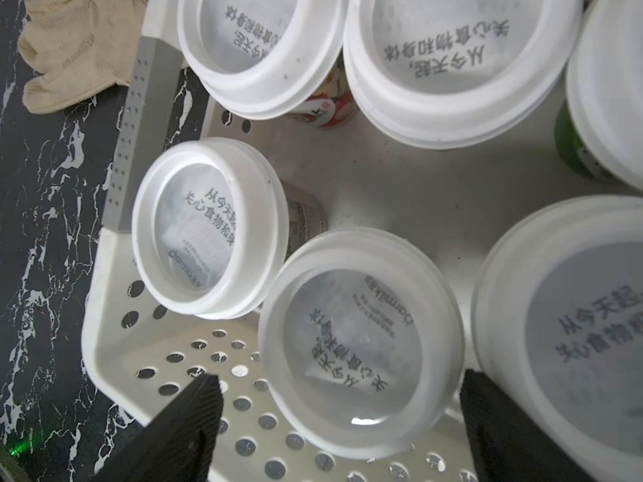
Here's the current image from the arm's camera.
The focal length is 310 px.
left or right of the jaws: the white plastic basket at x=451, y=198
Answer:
right
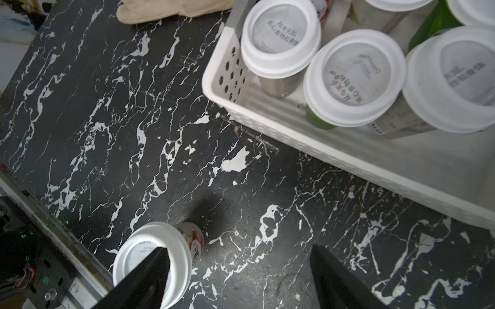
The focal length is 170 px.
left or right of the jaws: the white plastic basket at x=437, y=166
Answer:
right
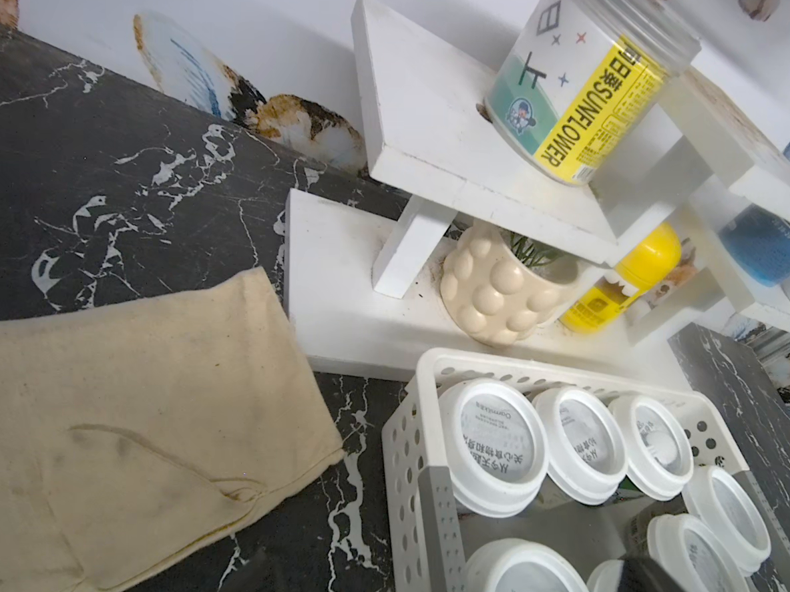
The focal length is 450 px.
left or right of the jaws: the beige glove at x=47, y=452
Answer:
left
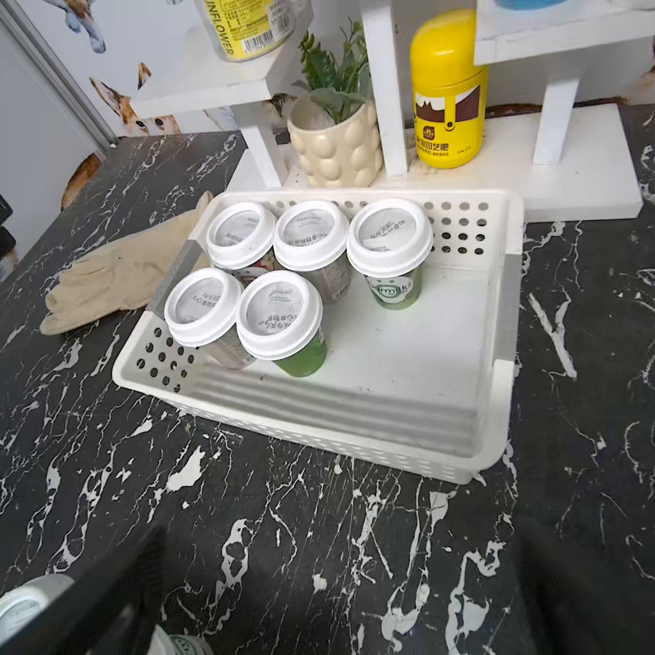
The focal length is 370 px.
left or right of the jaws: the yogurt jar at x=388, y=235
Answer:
right
